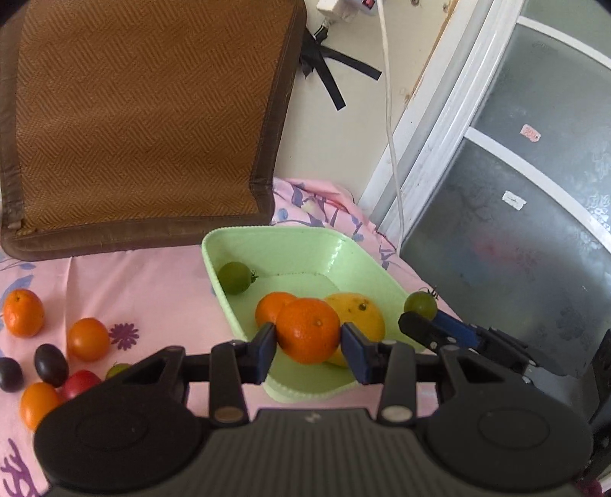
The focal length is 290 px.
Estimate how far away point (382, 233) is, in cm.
56.5
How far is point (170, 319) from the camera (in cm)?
20.8
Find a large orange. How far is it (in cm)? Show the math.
Position in the image: (306, 323)
Edge pixels: (308, 298), (308, 364)
Apparent size = 364 - 298 = 66 px
Physical size ~ 3.5 cm
Distance = focal length * physical size / apparent size = 290 * 3.5 / 66 = 15.4 cm
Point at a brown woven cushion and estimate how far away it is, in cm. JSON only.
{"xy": [143, 114], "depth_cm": 24.1}
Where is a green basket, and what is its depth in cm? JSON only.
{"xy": [300, 261], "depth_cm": 30.8}
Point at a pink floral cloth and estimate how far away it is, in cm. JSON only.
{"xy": [153, 297], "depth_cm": 21.8}
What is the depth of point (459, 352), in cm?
8.9
